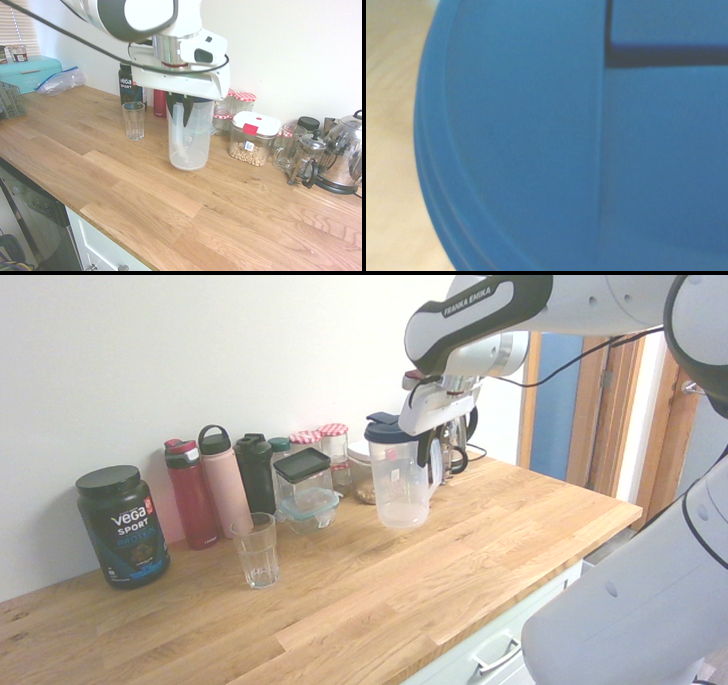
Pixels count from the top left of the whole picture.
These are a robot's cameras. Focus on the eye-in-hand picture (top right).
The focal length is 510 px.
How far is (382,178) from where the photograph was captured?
39.0 centimetres

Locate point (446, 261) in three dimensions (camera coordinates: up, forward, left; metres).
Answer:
(-0.088, 0.361, 0.070)

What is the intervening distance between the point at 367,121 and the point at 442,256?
126 mm

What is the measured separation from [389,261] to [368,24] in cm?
20.2

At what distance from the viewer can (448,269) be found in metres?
0.359

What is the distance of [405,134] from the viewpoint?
1.323ft

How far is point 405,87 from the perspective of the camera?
419 mm

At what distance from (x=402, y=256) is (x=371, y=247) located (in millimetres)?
24

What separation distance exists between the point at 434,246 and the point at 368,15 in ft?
0.688

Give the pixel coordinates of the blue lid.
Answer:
(649, 170)

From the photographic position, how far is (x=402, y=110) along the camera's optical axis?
1.350 feet

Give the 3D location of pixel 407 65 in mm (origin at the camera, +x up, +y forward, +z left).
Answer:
(57, 427, 113)

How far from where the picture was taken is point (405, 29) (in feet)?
1.443

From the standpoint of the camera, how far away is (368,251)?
1.211ft

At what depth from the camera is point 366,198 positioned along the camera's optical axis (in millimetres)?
385
